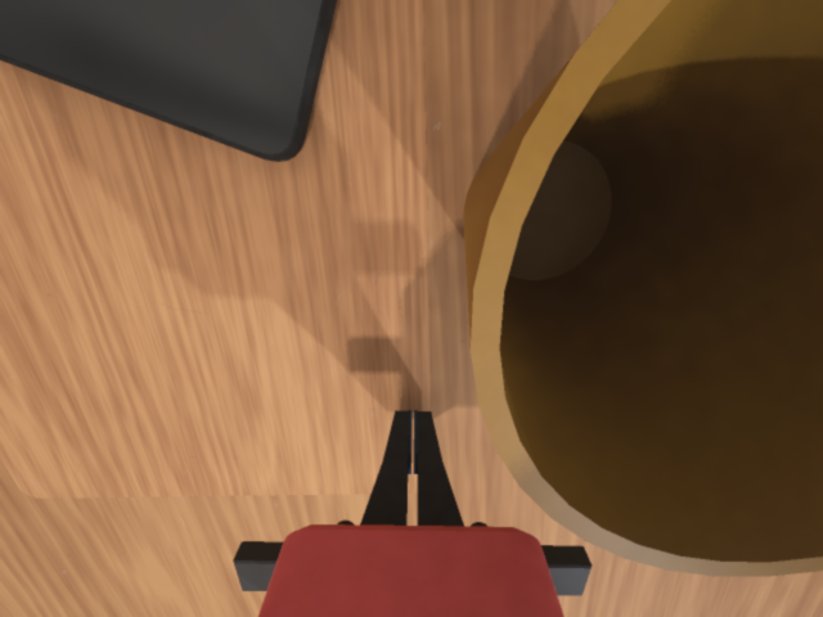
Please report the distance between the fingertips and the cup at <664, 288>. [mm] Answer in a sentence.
Distance from the claw tips to the cup at <664, 288> is estimated at 106 millimetres.
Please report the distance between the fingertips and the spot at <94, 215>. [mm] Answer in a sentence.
Distance from the claw tips to the spot at <94, 215> is estimated at 148 millimetres.
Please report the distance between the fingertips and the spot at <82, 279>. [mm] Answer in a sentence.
Distance from the claw tips to the spot at <82, 279> is estimated at 146 millimetres.
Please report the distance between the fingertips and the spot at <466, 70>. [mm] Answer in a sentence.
Distance from the claw tips to the spot at <466, 70> is estimated at 135 millimetres.
